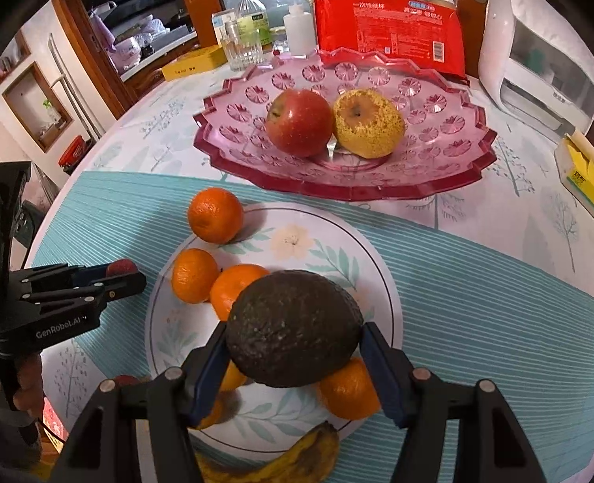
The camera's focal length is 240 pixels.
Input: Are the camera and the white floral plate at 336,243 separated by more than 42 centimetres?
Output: No
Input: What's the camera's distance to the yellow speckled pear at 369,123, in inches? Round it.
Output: 7 inches
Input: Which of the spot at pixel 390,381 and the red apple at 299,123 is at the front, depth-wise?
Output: The spot at pixel 390,381
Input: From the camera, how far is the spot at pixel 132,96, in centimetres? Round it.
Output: 91 centimetres
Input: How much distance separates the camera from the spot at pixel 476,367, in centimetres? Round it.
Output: 12 centimetres
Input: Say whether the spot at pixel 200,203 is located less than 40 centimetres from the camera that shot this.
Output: Yes
